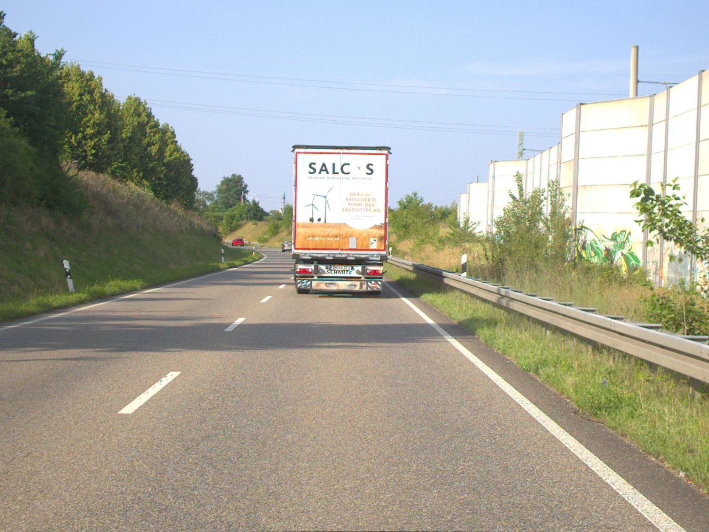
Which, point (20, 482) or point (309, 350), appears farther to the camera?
point (309, 350)

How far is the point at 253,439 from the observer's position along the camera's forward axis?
11633 mm

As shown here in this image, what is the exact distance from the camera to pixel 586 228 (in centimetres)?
4734

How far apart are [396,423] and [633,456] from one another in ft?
8.32

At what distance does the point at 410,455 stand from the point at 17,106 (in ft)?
182

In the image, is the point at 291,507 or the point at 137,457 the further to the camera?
the point at 137,457

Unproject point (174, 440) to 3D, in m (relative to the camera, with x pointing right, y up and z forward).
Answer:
(-1.36, -1.31, 11.49)

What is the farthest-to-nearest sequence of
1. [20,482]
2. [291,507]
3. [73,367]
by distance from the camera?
[73,367]
[20,482]
[291,507]

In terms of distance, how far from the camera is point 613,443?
11.4m

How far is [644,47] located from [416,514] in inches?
2033

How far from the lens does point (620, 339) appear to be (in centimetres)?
1612

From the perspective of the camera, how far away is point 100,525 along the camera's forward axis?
8.11 m

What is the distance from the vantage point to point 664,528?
318 inches

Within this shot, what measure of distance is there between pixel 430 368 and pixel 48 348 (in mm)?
5608

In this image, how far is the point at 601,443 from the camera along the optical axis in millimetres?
11381

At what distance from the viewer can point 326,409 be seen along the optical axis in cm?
1374

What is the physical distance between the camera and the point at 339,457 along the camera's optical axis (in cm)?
1064

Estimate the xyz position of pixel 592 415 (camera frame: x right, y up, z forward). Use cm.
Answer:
(204, -127, 1301)

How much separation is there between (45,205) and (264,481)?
168 feet

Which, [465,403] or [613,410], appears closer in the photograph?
[613,410]

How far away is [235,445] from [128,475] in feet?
5.31

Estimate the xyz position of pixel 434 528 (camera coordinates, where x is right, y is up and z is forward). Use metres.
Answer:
(0.42, -1.38, 8.05)

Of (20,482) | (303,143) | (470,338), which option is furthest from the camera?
(303,143)
